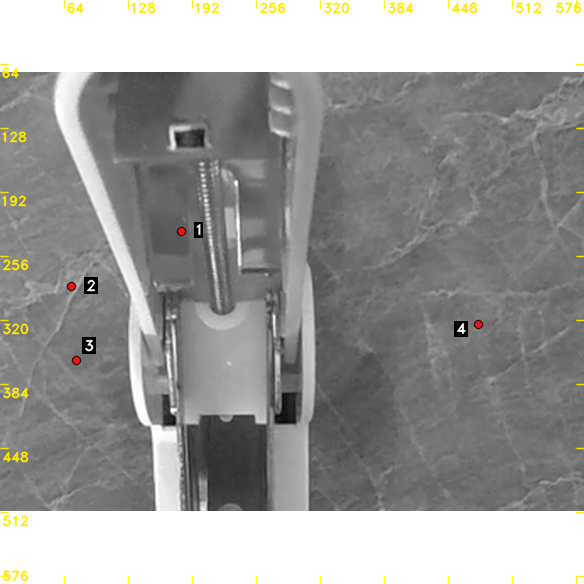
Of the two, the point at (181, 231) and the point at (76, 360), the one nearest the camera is the point at (181, 231).
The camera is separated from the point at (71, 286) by 11.7cm.
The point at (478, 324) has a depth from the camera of 12.2cm.
